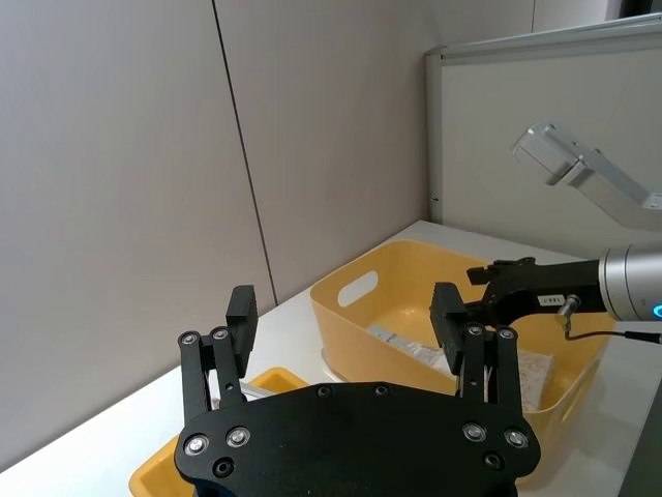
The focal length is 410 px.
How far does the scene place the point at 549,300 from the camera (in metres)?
0.324

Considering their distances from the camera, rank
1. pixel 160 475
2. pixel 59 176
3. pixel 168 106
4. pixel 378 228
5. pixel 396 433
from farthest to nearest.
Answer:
pixel 378 228 > pixel 168 106 > pixel 59 176 > pixel 160 475 > pixel 396 433

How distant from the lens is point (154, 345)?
1.785ft

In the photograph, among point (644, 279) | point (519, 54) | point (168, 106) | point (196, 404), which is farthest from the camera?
point (519, 54)

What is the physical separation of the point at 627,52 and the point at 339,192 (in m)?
0.486

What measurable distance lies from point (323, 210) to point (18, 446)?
52.2 centimetres

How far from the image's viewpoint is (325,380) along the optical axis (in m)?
0.540

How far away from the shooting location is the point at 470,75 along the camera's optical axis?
77.2 centimetres

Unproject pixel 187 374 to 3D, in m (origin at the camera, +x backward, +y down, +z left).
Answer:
(-0.142, 0.044, 0.050)

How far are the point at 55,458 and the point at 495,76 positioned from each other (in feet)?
2.864

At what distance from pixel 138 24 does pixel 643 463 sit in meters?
0.713

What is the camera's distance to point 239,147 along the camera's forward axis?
0.561 meters

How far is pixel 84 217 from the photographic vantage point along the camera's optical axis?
1.418 ft

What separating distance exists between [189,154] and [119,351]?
0.261 meters

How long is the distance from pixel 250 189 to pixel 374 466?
52.8 centimetres

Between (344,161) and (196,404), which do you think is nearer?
(196,404)

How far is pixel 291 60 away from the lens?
0.584 meters

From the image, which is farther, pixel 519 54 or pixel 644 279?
pixel 519 54

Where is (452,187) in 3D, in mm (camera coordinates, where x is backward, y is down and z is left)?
(-902, -137, -272)

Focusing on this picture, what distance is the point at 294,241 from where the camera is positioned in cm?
69.8

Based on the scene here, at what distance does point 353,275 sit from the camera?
1.849 feet

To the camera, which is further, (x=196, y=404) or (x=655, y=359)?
(x=655, y=359)

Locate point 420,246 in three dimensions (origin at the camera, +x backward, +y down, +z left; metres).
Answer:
(-0.569, -0.004, -0.126)
